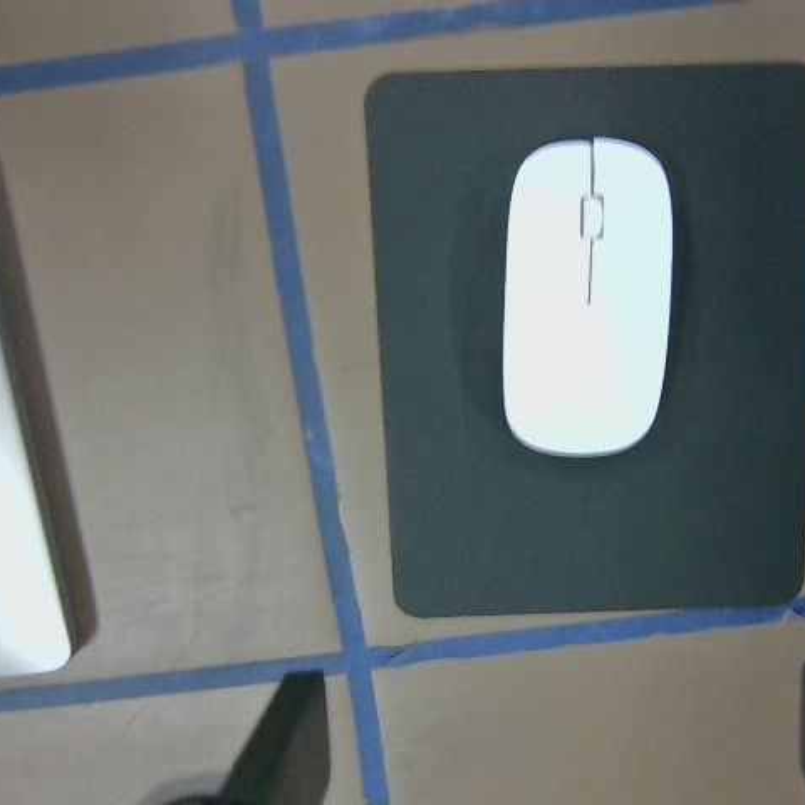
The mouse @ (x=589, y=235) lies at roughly 0.273 meters from the camera.
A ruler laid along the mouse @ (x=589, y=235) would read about 0.116 meters.
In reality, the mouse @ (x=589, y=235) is 0.059 meters wide.
